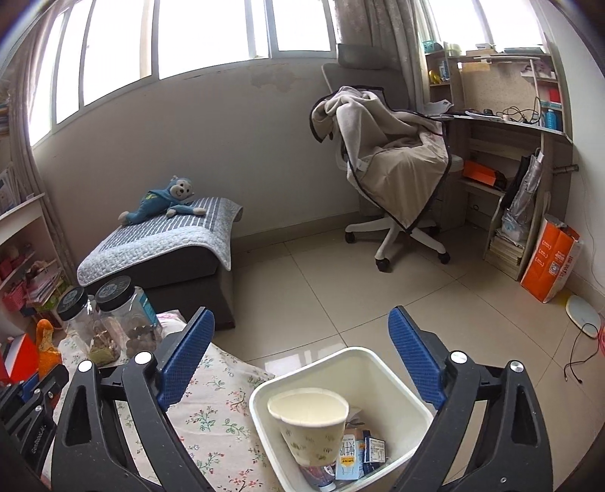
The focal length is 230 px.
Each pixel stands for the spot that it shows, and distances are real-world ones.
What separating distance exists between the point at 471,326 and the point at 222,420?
800mm

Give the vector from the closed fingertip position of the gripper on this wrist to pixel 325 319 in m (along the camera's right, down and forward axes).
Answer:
(0.079, 0.216, 0.665)

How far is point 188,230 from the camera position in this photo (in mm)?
631

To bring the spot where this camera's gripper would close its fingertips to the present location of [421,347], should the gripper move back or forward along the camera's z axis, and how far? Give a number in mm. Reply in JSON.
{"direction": "back", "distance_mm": 52}

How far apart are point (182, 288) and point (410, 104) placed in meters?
1.416

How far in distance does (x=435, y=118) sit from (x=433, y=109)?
363 millimetres

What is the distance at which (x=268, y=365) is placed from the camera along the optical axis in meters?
0.642

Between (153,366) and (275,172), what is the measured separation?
1224mm

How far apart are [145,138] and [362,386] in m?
1.333

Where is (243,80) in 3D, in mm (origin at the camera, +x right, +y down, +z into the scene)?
(-304, -847, 940)

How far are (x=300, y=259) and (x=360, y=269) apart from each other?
305mm

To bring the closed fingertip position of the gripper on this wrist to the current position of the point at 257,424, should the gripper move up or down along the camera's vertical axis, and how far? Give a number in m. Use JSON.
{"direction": "down", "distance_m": 0.214}

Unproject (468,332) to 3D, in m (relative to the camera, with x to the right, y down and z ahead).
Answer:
(0.564, 0.288, 0.610)

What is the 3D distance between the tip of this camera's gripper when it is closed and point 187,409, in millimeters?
327

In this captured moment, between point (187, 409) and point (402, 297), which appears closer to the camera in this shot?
point (187, 409)

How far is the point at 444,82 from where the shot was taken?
1.035m

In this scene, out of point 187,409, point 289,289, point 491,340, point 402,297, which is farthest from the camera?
point 289,289

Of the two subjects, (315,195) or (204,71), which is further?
(315,195)

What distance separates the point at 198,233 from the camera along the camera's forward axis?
2.053ft

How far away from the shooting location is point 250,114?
1.029 meters

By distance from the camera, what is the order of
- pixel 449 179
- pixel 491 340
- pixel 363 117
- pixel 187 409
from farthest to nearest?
1. pixel 449 179
2. pixel 363 117
3. pixel 491 340
4. pixel 187 409

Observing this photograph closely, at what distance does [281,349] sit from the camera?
69.6 centimetres

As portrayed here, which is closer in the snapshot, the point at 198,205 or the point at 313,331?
the point at 313,331

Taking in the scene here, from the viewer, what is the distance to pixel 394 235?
3.478 feet

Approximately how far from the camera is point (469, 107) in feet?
3.381

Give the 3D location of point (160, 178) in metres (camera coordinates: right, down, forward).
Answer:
(-0.734, -0.356, 1.007)

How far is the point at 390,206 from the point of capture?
30.66 inches
